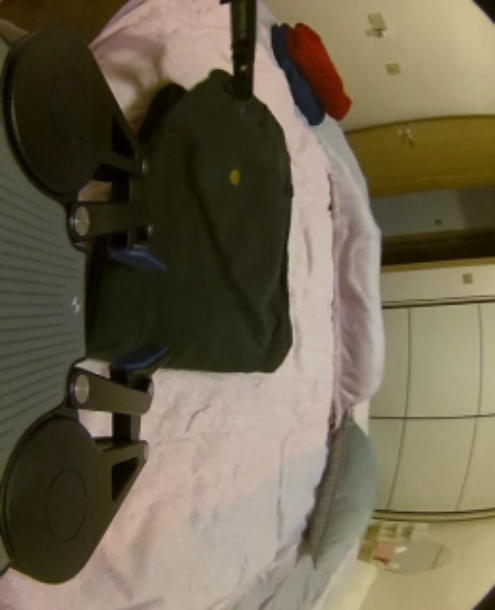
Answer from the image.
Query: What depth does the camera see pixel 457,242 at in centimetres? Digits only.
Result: 164
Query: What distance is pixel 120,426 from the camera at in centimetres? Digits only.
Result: 8
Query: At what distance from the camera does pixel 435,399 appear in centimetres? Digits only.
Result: 133
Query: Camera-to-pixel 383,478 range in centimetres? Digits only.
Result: 140
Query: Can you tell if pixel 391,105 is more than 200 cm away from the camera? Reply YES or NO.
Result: NO
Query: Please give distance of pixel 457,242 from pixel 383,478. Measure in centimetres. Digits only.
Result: 181
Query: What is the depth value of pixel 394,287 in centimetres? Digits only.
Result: 153
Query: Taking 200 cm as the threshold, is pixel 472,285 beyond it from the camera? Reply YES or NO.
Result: NO
